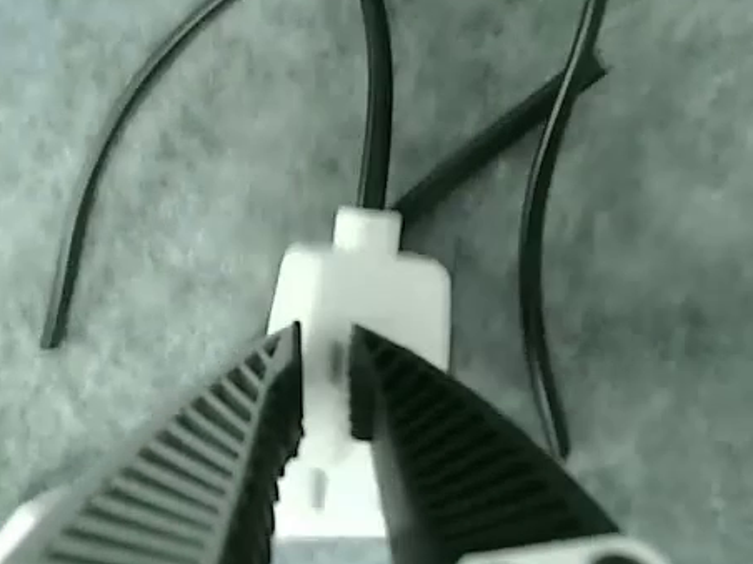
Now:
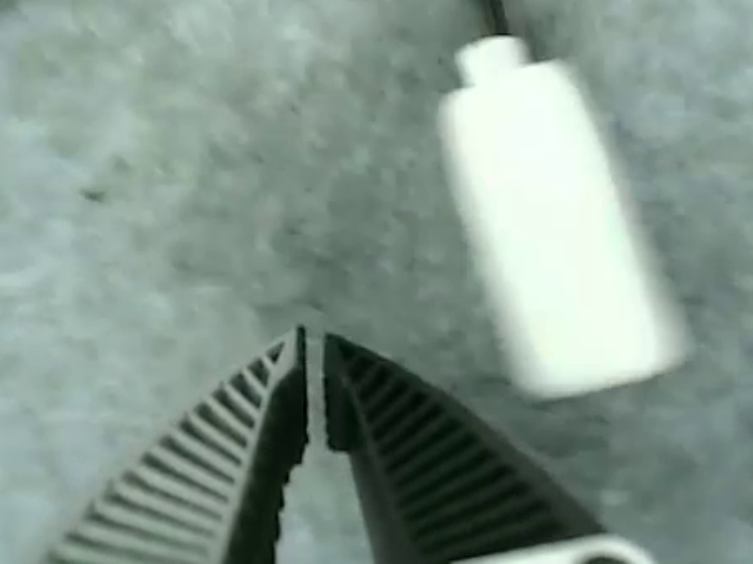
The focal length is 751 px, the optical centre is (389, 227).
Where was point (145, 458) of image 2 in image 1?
on the gripper
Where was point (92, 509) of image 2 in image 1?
on the gripper
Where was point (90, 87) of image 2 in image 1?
hidden
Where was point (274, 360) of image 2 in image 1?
on the gripper
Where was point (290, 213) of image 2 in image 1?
[601, 466]
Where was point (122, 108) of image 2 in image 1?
hidden
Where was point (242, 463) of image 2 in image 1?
on the gripper
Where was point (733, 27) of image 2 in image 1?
out of view
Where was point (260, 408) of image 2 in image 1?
on the gripper
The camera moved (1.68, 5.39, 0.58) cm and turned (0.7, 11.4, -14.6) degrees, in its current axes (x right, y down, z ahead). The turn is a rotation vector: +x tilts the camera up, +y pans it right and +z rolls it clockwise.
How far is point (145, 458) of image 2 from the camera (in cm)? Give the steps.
In image 1: it moves with the camera, so can't triangulate
Depth ≈ 9.5 cm
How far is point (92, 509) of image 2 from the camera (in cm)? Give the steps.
In image 1: it moves with the camera, so can't triangulate
Depth ≈ 8.6 cm
